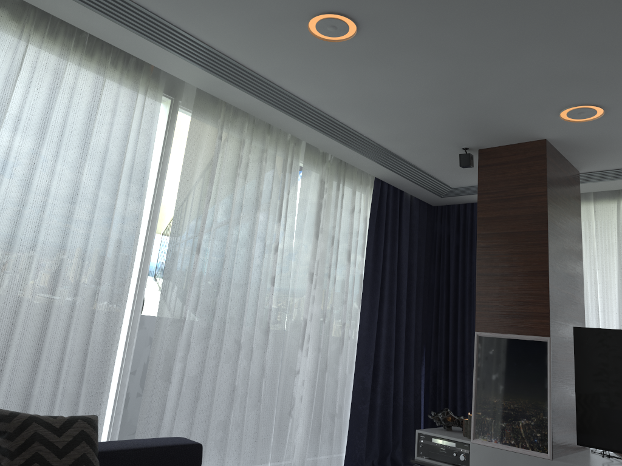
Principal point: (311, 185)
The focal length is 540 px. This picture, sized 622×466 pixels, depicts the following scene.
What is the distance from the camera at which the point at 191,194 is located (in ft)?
11.5

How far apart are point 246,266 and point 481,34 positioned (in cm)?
214

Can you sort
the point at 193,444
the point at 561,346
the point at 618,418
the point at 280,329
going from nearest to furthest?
the point at 193,444, the point at 618,418, the point at 561,346, the point at 280,329

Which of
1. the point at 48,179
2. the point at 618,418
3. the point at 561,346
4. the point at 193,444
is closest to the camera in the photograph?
the point at 193,444

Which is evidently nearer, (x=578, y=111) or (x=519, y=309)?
(x=578, y=111)

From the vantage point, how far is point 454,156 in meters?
4.29

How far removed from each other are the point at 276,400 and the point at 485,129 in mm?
2416

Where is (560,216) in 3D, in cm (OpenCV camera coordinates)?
(177, 23, 381)

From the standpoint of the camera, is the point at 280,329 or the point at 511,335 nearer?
the point at 511,335

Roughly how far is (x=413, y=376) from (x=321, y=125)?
273 cm

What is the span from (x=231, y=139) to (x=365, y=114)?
3.18ft

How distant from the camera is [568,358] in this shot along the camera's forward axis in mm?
3616

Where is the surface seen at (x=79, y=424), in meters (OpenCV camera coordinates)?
(-0.93, 0.96, 2.16)

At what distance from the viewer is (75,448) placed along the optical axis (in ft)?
6.78

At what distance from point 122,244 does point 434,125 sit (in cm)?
218

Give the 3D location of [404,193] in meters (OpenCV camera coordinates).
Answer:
(0.94, 0.09, 5.39)

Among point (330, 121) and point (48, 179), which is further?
point (330, 121)

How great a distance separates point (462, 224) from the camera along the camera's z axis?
5.52m

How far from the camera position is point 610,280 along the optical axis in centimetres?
461

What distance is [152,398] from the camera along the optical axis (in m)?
3.14

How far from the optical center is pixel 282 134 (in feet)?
13.8

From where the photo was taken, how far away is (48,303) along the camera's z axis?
275 centimetres

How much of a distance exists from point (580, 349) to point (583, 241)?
1.72 meters
